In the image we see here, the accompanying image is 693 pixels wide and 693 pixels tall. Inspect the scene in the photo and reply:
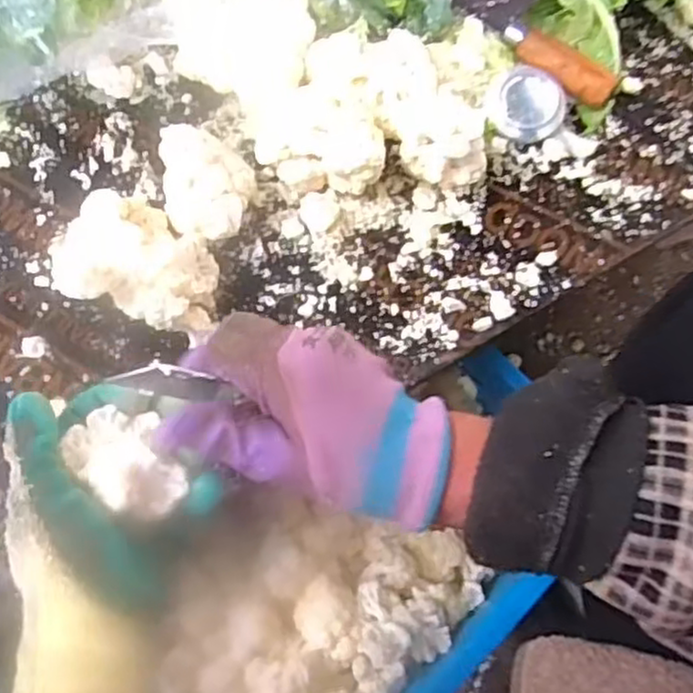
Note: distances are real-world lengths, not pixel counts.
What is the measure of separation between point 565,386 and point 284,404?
131mm

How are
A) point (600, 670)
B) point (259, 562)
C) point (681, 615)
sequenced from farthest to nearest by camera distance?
point (259, 562) → point (600, 670) → point (681, 615)

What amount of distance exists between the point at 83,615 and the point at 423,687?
296mm

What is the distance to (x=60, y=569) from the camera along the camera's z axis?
0.324 metres

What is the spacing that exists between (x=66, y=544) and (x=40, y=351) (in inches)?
8.46

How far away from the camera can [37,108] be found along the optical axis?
596 mm

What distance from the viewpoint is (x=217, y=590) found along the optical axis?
58.5 centimetres

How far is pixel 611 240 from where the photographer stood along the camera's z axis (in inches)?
22.48

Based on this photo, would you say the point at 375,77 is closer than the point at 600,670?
No

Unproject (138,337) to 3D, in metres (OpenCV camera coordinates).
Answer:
(-0.153, -0.007, 0.522)

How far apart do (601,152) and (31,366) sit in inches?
19.03

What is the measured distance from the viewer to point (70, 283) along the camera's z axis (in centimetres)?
47.0

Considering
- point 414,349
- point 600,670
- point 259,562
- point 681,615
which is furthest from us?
point 259,562

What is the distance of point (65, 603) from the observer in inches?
12.61

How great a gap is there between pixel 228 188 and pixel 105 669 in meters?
0.331

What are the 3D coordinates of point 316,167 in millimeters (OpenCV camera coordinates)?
(-23, -136, 533)

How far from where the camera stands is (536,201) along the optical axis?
0.582 m

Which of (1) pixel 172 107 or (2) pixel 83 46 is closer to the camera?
(2) pixel 83 46

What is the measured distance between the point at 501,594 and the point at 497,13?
49.0 centimetres

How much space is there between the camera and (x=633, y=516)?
12.74 inches

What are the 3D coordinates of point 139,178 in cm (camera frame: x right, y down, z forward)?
(-17.0, -13.8, 57.1)

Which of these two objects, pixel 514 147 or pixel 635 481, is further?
pixel 514 147

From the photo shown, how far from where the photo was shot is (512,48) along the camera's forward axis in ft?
2.031
